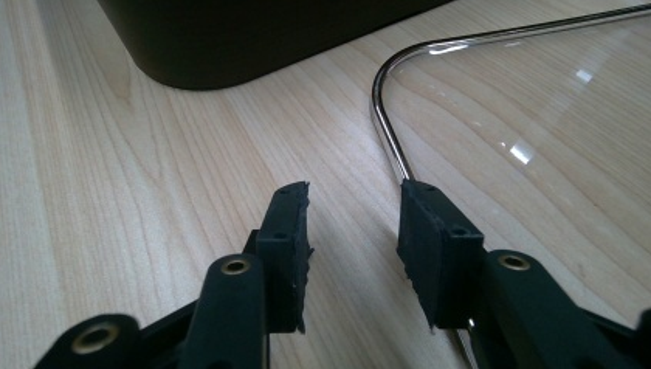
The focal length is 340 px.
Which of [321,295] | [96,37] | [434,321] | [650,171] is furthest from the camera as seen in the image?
[96,37]

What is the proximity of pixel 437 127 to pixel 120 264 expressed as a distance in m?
0.125

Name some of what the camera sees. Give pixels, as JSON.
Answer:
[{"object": "glass lid", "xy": [394, 144]}]

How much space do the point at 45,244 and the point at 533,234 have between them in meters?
0.163

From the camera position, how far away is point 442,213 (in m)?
0.071

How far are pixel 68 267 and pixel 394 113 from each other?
0.424 ft

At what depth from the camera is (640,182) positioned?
120 millimetres

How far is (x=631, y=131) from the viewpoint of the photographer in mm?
132

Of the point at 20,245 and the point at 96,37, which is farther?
the point at 96,37

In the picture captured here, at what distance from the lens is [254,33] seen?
0.136 m

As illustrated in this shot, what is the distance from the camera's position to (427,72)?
154mm

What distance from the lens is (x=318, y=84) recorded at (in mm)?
151

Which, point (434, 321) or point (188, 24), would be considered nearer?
point (434, 321)

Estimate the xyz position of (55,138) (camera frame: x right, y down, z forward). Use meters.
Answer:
(-0.112, -0.019, 0.139)

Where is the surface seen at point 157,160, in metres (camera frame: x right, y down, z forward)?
(-0.066, -0.009, 0.131)

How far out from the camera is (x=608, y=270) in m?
0.103

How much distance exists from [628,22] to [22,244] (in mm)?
282

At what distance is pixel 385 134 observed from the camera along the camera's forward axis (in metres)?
0.133
